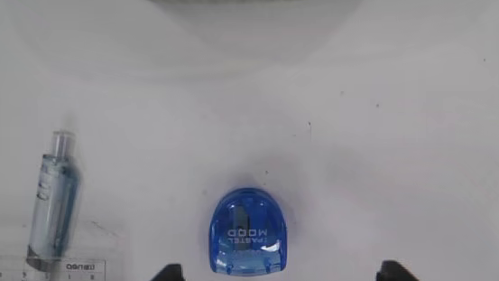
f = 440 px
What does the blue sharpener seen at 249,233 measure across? A gripper closing on the blue sharpener seen at 249,233 needs an opening of about 35 millimeters.
